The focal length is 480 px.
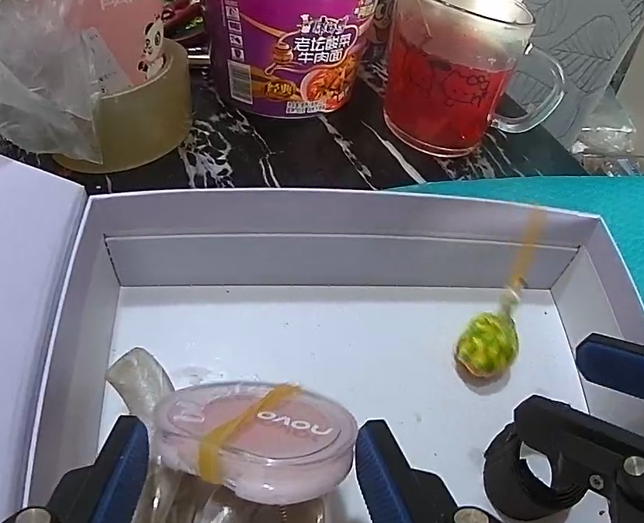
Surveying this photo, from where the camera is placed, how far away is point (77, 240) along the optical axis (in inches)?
5.70

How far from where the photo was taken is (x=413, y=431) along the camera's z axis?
0.583ft

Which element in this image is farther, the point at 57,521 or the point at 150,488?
the point at 150,488

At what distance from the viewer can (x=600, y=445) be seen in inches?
4.32

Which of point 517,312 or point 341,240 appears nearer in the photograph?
point 341,240

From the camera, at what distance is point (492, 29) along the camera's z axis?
0.231m

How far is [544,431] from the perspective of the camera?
0.426ft

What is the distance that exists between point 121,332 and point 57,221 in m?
0.061

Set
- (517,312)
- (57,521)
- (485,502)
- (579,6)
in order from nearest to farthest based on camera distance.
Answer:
1. (57,521)
2. (485,502)
3. (517,312)
4. (579,6)

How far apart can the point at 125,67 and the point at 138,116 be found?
0.032 metres

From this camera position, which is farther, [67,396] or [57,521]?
[67,396]

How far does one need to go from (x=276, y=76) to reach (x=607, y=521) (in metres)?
0.302

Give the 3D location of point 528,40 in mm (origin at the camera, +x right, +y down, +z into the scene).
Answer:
(129, -134, 249)

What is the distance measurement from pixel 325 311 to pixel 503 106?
28.8cm

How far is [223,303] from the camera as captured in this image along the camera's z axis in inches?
7.83

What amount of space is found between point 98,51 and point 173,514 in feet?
0.721

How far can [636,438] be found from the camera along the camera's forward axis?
10.3 centimetres

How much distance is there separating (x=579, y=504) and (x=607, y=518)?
18 millimetres

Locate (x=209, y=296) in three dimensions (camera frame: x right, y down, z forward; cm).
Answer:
(-4.8, 1.5, 20.0)

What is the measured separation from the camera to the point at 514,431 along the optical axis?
156 millimetres

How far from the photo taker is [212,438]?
10.1cm

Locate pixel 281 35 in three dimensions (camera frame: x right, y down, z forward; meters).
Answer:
(-0.020, -0.134, 0.260)

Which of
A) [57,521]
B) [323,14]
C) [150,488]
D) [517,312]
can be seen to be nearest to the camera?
[57,521]
